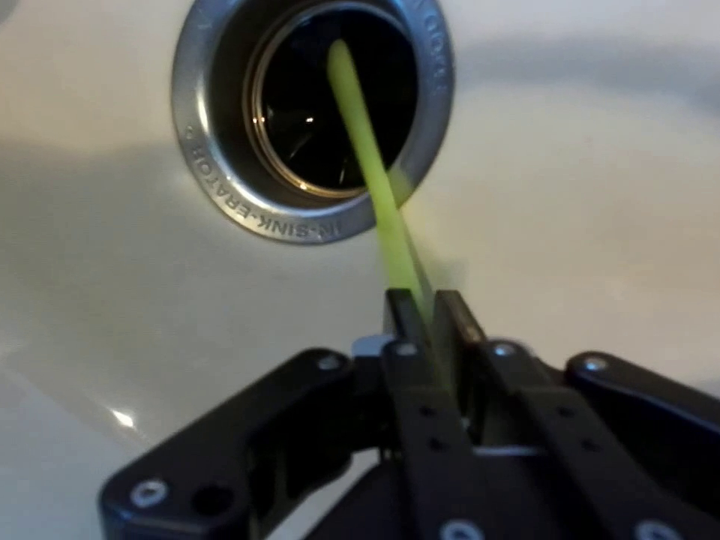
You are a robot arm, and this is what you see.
<question>Is it more than 100 millimetres from the camera to the sink located at (63,263)? Write 1 for yes and 0 for no.</question>
<answer>1</answer>
<question>Compare the depth of the drain located at (242,202) and point (501,427). Which is farther?</question>
<answer>The drain located at (242,202).</answer>
<question>Checking: how far is the drain located at (242,202) from the sink located at (63,263) (mm)? No need to be exact. Spell it out.</question>
<answer>Ninety-six millimetres.</answer>
<question>point (9,520) further than 400 millimetres from cam
Write 1 for yes and 0 for no.</question>
<answer>0</answer>
<question>i need the depth for point (425,106)
Measure in mm. No need to be exact. Spell it out.</question>
<answer>One hundred ninety-three millimetres.</answer>
<question>Depth reading at point (112,228) (mm)? No need to be exact. Spell it out.</question>
<answer>Two hundred thirty-seven millimetres.</answer>
<question>Tell me how far into the scene point (85,503) sits, measured from the camera. Measure in mm. No need to be exact. Spell it out.</question>
<answer>Two hundred nine millimetres.</answer>
